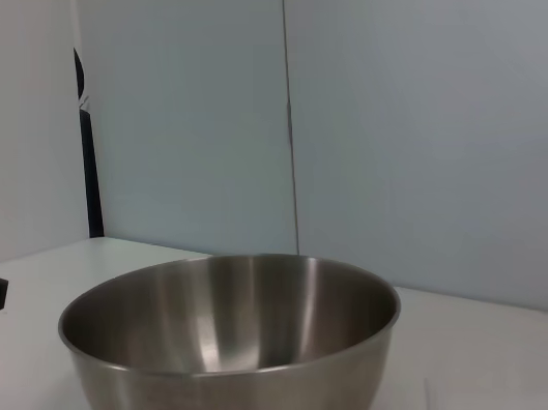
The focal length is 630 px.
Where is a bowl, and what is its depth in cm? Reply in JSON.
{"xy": [232, 328], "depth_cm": 52.4}
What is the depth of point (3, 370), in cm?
56.7
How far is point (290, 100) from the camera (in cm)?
75.5
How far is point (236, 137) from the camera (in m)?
0.82
